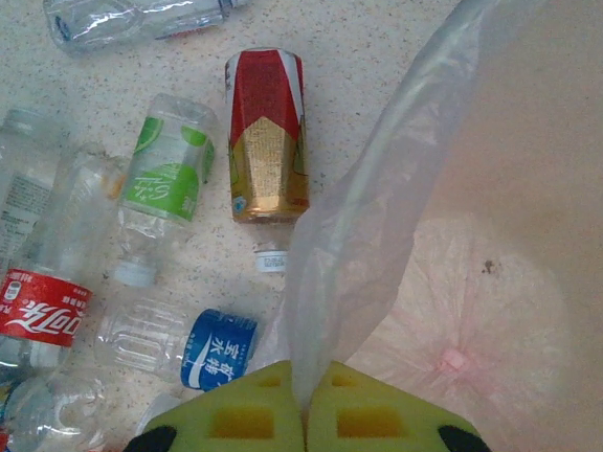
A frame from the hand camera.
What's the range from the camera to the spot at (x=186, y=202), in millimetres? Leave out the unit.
337

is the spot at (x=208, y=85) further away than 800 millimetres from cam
no

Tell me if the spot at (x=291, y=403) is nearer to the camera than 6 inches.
yes

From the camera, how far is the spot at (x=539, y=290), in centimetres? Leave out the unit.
35.2

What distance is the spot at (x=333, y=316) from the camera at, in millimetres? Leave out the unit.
82

